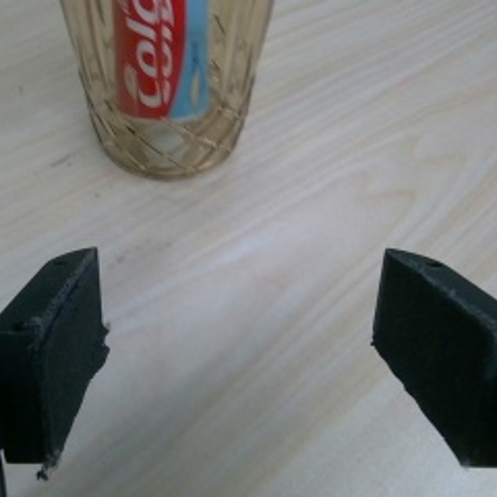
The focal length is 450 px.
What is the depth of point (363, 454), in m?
0.15
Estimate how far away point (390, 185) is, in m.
0.21
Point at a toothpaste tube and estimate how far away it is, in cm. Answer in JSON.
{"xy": [162, 77], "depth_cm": 15.7}
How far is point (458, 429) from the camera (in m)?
0.07
